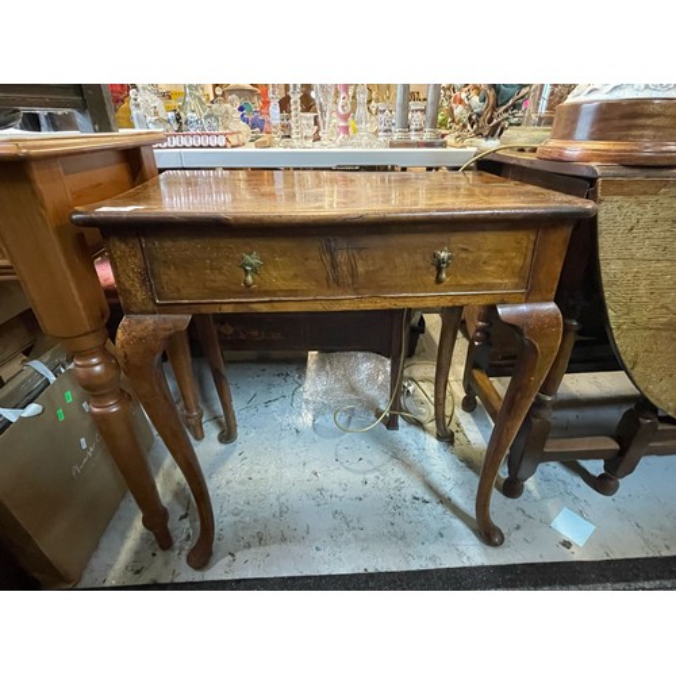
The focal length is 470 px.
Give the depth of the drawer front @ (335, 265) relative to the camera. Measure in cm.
about 67.7 centimeters
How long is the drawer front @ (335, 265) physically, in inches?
about 22.0 inches
